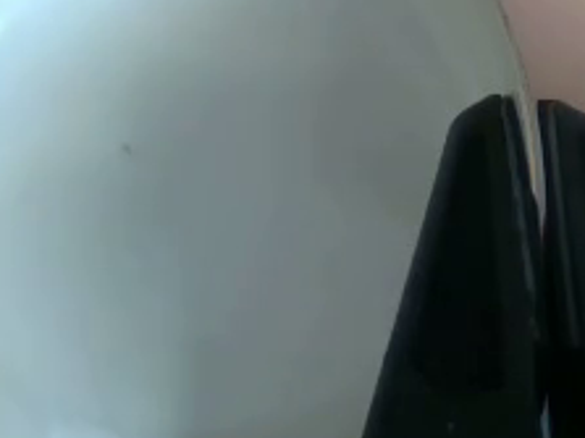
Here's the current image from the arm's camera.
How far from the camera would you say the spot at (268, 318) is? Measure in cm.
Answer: 19.9
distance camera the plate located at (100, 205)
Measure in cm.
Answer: 22.0
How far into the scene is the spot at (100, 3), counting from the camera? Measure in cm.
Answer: 22.8
